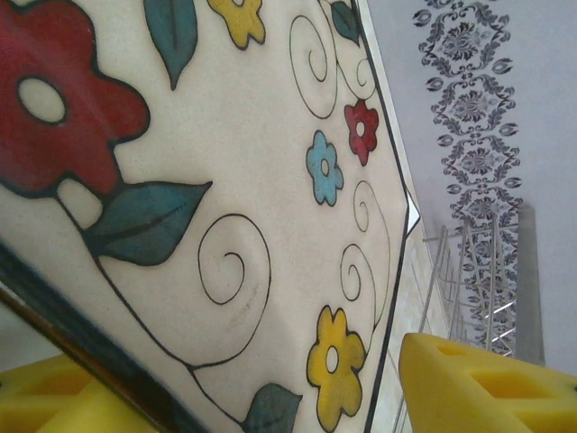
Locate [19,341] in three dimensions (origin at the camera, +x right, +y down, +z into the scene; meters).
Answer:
(-0.070, 0.032, 0.093)

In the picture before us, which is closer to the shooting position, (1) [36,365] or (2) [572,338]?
(1) [36,365]

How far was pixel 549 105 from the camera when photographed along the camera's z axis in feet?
1.002

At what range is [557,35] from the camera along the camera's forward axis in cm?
27.5

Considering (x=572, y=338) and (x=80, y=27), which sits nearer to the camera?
(x=80, y=27)

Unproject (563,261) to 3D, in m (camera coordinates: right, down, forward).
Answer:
(0.311, 0.046, 0.388)

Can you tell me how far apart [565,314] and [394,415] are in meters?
0.270

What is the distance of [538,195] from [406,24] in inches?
8.48

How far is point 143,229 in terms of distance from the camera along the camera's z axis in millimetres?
84

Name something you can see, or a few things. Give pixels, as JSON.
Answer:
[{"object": "plate", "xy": [234, 162]}]

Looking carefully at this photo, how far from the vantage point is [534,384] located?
66 mm

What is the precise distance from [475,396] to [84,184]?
0.085m

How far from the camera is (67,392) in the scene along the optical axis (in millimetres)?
71

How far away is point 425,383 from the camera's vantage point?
0.079m

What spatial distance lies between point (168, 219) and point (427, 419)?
0.076 metres

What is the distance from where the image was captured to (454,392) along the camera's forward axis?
0.066 metres

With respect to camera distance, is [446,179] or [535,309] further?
[446,179]

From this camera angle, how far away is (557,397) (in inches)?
2.40
